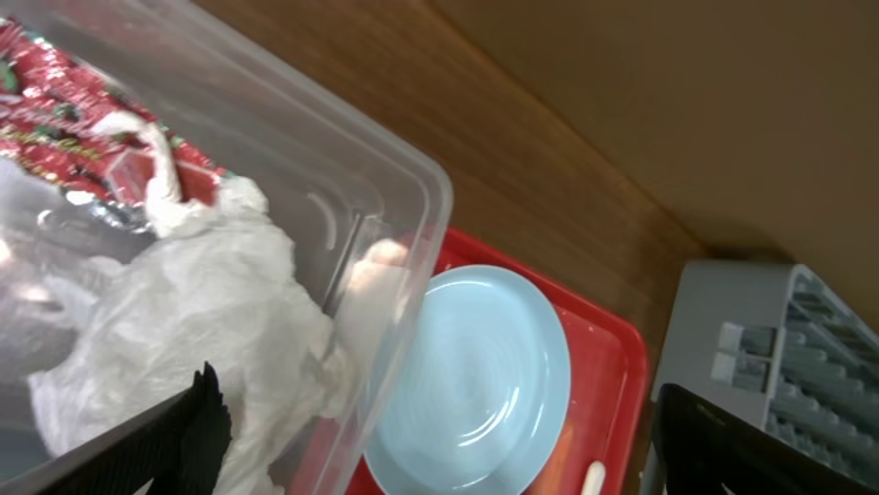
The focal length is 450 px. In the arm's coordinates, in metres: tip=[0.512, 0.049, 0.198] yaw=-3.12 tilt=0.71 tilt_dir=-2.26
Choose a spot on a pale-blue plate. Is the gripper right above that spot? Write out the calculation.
Pale-blue plate: pixel (471, 421)
Going straight down, the gripper lands at: (273, 320)
Gap right in the image ≈ 0.147 m
Gap up in the image ≈ -0.083 m
Image right, in the arm's axes = (cos(yaw), sin(yaw)) = (cos(-3.12), sin(-3.12)) = (-1.000, -0.022)
Image up, in the arm's axes = (-sin(yaw), cos(yaw)) = (0.022, -1.000)
Move = gap right × image right + gap up × image up = 0.147 × (-1.000, -0.022) + (-0.083) × (0.022, -1.000) = (-0.149, 0.080) m
Target = tip + move = (0.512, 0.049) + (-0.149, 0.080) = (0.363, 0.129) m
Distance to move = √((-0.149)² + 0.080²) = 0.169 m
Lined up (within 0.02 m)? 0.169 ≥ 0.02, so no
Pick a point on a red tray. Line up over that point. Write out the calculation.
Red tray: pixel (606, 344)
Going straight down, the gripper lands at: (273, 320)
Gap right in the image ≈ 0.301 m
Gap up in the image ≈ -0.036 m
Image right, in the arm's axes = (cos(yaw), sin(yaw)) = (cos(-3.12), sin(-3.12)) = (-1.000, -0.022)
Image up, in the arm's axes = (-sin(yaw), cos(yaw)) = (0.022, -1.000)
Move = gap right × image right + gap up × image up = 0.301 × (-1.000, -0.022) + (-0.036) × (0.022, -1.000) = (-0.302, 0.029) m
Target = tip + move = (0.512, 0.049) + (-0.302, 0.029) = (0.210, 0.078) m
Distance to move = √((-0.302)² + 0.029²) = 0.303 m
Already lined up (within 0.02 m)? 0.303 ≥ 0.02, so no
